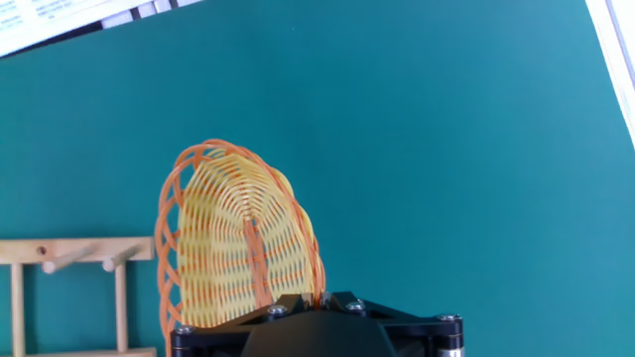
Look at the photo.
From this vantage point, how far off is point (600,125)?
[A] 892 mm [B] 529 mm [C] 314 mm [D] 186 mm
[B]

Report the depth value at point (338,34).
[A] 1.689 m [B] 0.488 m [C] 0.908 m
[B]

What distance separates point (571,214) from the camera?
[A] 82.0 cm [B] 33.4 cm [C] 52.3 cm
[C]

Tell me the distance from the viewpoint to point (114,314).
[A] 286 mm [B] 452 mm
[B]

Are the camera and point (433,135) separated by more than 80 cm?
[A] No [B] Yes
[A]

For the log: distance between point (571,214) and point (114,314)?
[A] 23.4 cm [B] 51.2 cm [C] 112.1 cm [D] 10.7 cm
[B]

